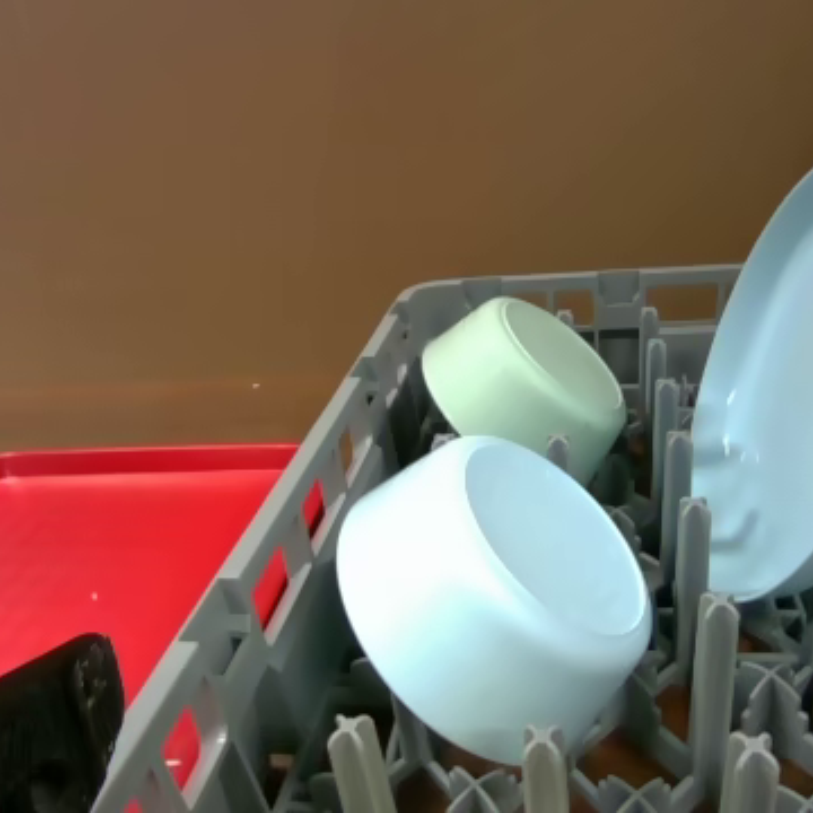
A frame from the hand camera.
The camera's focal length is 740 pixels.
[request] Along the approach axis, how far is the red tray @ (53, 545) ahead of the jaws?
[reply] 11.7in.
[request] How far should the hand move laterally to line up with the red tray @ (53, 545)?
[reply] 10.2in to the left.
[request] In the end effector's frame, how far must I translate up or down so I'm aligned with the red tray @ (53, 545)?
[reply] 7.6in down.
